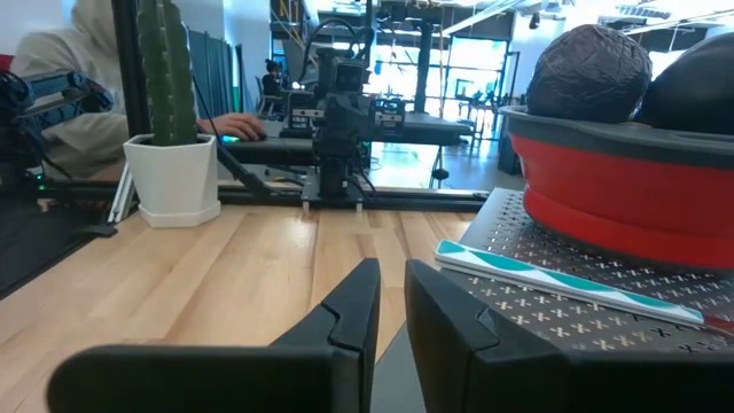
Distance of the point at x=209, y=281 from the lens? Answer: About 0.465 meters
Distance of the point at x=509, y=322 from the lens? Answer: About 0.066 meters
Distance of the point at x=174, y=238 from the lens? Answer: About 0.580 meters
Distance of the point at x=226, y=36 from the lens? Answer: About 5.300 meters
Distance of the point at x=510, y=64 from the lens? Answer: About 5.339 meters
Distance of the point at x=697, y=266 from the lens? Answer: About 0.210 meters
